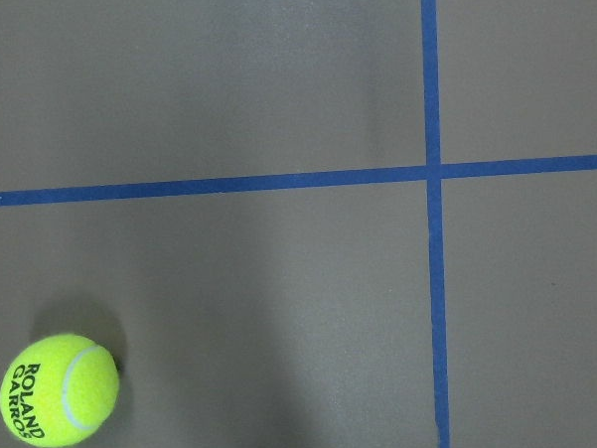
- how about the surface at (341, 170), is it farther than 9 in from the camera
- yes
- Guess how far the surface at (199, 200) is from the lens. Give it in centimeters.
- 32.4 cm
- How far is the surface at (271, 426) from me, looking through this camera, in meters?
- 0.339 m
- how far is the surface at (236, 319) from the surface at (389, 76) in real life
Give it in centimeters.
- 20.1 cm
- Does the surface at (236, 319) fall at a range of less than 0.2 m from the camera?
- no
